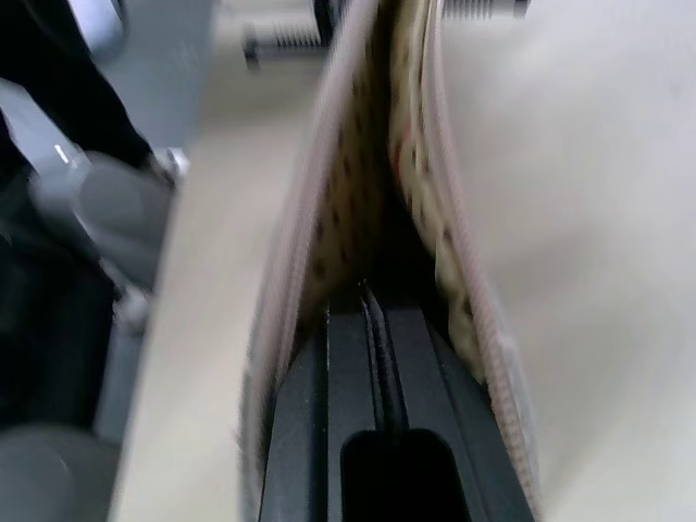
Quick one: depth of the point at column 287, row 422?
A: 6.1 cm
B: 3.5 cm
C: 18.8 cm
D: 10.7 cm
Answer:
A: 6.1 cm
How far is the point at column 294, row 283 from me, looking through this camera?
A: 7.2 cm
B: 3.6 cm
Answer:
A: 7.2 cm
If I'm looking through this camera, how far away is the point at column 456, row 418?
A: 6.0 cm
B: 4.1 cm
Answer:
A: 6.0 cm
What's the distance to the point at column 313, row 177 from the camera position?
A: 3.8 cm
B: 1.9 cm
C: 7.4 cm
D: 1.0 cm
Answer:
C: 7.4 cm
how far between the point at column 294, row 283 and the point at column 275, row 310
Report lengths in cm.
Answer:
0.5 cm
